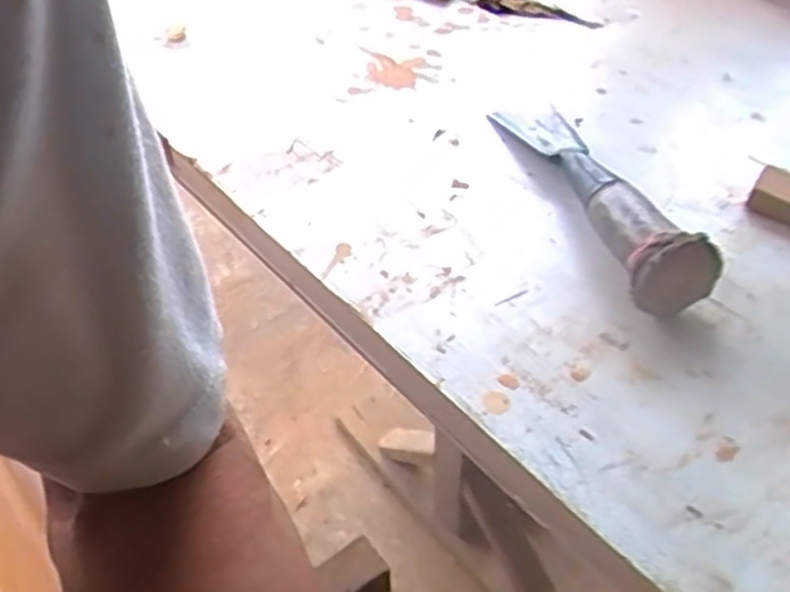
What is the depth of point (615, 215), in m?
0.481
